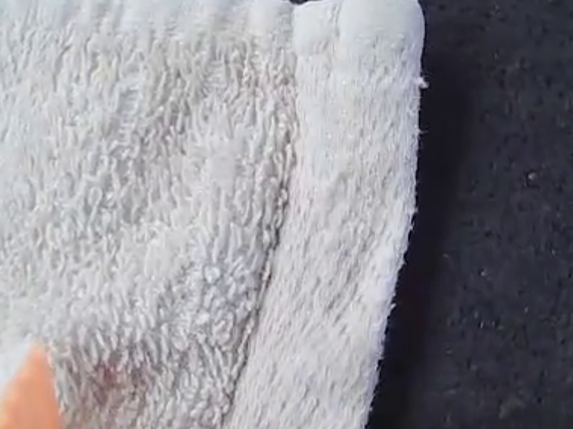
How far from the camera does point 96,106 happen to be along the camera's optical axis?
0.432 ft

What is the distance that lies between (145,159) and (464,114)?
51 millimetres

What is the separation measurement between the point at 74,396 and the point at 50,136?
0.043 meters

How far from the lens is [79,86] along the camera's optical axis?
5.25 inches

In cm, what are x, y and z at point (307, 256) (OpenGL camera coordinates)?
(0.3, -0.6, -12.2)

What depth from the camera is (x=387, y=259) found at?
0.121 metres

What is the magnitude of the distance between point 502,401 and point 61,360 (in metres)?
0.066

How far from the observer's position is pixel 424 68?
131 mm

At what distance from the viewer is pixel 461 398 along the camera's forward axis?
0.118 meters

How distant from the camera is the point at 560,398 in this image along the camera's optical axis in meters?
0.115

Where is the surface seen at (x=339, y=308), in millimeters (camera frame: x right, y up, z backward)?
(8, -14, -120)

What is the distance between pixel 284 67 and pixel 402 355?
0.158 ft

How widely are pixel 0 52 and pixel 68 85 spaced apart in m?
0.017

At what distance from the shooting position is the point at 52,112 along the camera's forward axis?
0.437 ft

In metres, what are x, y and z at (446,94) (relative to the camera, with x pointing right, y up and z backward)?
(0.025, 0.019, -0.129)

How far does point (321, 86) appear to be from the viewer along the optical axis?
0.416 feet

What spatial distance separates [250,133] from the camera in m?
0.128

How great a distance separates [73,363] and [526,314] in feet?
0.224
